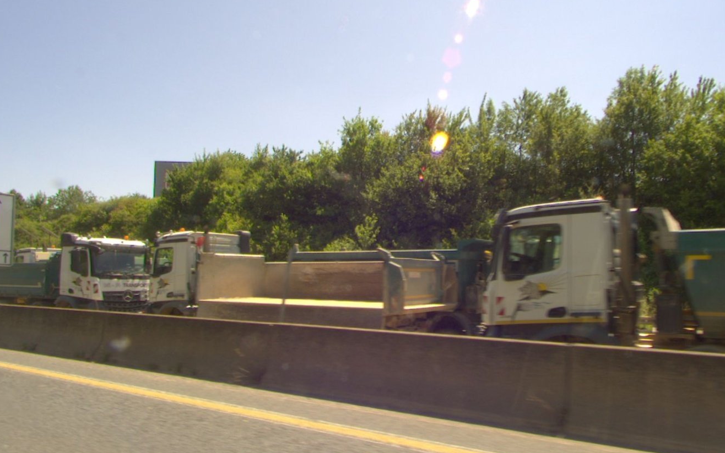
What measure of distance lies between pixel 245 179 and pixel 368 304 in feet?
141

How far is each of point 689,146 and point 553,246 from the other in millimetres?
24463

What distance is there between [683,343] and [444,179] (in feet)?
90.7

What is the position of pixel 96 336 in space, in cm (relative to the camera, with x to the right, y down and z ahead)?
(-471, 187, 975)

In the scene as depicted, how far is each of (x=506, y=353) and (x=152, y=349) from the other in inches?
234

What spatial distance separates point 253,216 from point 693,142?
107ft

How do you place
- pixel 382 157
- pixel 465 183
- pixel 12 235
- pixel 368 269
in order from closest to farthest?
1. pixel 368 269
2. pixel 12 235
3. pixel 465 183
4. pixel 382 157

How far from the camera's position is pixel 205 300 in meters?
14.2

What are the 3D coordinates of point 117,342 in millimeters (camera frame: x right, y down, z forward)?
(-4189, 1905, 9385)

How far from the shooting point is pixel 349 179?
4642cm

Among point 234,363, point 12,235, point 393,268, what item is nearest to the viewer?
point 234,363

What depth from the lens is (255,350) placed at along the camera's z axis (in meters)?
7.53

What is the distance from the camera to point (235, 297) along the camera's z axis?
15.3 metres

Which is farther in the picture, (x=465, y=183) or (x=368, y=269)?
(x=465, y=183)

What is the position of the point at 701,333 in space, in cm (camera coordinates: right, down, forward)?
(506, 152, 773)

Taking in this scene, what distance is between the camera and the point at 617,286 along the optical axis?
7.89 metres

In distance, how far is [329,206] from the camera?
40.8m

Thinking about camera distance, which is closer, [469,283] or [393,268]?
[393,268]

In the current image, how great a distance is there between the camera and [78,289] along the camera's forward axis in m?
17.6

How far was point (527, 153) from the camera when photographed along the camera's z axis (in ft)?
116

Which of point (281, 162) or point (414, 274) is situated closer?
point (414, 274)

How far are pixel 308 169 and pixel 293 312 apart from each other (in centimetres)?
3408

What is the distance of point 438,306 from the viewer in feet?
39.6
